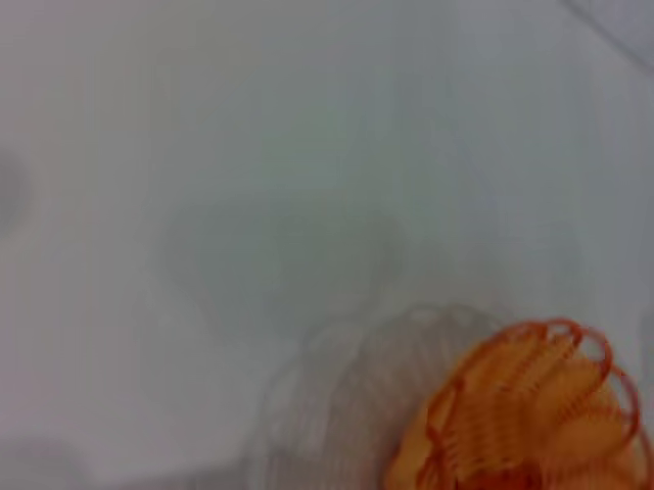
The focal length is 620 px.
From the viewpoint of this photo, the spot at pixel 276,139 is 25.5cm away.
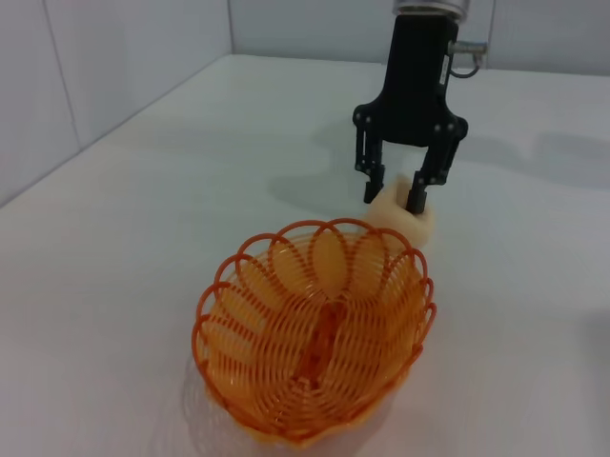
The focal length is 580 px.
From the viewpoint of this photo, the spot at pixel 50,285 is 46.5cm away.
